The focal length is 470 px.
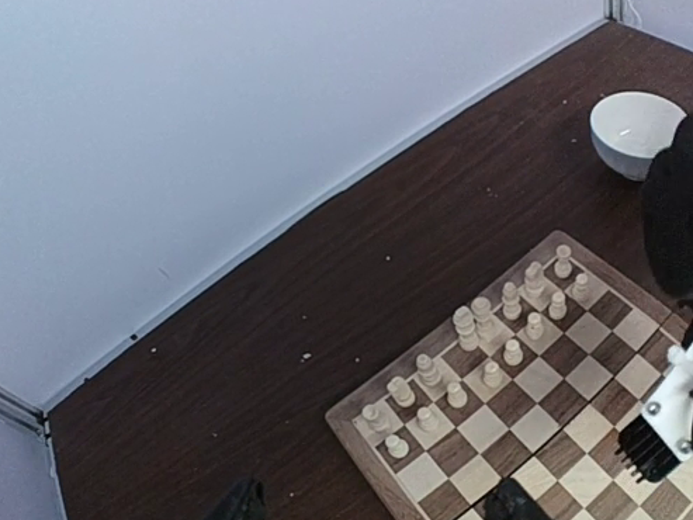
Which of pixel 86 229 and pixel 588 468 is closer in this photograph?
pixel 588 468

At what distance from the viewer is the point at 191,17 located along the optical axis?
0.426 m

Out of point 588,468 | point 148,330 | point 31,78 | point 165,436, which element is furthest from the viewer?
point 148,330

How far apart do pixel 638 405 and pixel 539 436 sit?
0.085 metres

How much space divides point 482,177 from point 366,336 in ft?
0.789

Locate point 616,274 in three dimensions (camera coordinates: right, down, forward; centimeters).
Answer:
(24.6, 1.4, 38.5)

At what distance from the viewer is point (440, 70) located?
0.616m

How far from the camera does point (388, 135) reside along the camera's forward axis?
63.7 cm

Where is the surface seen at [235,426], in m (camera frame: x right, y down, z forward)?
(-0.114, 0.168, 0.452)

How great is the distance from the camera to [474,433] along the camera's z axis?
13.71 inches

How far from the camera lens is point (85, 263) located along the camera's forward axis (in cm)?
51.6

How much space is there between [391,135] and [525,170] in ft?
0.648

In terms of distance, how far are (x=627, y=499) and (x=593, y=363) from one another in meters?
0.117

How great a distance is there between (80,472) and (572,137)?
73.9 cm

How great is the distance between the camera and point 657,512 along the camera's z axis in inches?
10.17

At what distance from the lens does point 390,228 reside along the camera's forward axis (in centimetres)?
54.6

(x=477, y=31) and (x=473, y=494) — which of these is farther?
(x=477, y=31)

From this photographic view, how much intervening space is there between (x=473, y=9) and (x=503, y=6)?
2.45 inches

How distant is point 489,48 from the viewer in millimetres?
635

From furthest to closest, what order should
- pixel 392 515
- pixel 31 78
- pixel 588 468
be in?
pixel 31 78
pixel 392 515
pixel 588 468

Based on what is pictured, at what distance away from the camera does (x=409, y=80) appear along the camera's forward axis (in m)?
0.604

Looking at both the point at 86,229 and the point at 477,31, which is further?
the point at 477,31

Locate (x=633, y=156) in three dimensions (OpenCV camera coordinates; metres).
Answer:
(0.288, -0.105, 0.410)
